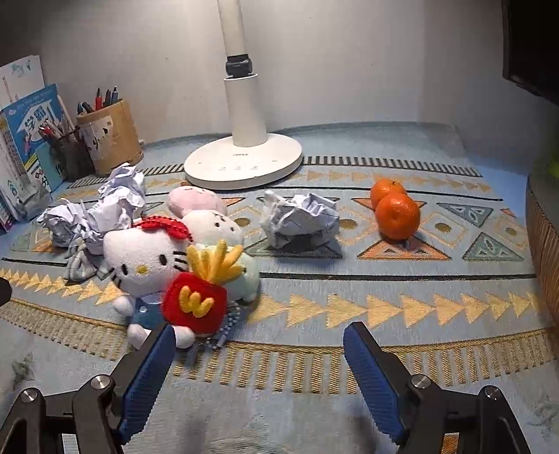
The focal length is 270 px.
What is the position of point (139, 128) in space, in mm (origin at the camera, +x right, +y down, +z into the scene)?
(-259, -193, 447)

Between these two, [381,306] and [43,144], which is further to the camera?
[43,144]

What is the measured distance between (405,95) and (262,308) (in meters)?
0.393

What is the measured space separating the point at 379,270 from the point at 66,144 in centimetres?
55.2

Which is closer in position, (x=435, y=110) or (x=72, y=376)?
(x=72, y=376)

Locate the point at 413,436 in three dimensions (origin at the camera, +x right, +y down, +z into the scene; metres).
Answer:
(0.036, 0.051, 0.047)

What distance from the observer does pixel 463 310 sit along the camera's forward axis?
0.163 metres

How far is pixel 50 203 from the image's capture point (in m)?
0.364

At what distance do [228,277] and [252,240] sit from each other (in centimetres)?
8.2

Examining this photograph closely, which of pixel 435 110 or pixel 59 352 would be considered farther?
pixel 435 110

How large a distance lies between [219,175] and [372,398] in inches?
11.15

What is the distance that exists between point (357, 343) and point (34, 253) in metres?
0.391

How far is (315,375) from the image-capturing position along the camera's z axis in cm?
14.1

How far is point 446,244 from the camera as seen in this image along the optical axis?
220mm

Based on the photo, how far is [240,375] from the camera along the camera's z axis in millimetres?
143

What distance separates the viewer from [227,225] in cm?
19.8

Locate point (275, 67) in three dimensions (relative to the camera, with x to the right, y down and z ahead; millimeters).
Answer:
(-1, -248, 372)

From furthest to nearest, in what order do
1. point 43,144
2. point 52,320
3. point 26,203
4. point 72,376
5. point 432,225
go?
1. point 43,144
2. point 26,203
3. point 432,225
4. point 52,320
5. point 72,376

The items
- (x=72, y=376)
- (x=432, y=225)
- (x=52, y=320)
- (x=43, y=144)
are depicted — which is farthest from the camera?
(x=43, y=144)

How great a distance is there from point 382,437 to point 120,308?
0.564 feet

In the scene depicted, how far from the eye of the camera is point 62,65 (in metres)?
0.349

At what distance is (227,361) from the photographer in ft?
0.494

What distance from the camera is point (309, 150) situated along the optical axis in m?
0.388
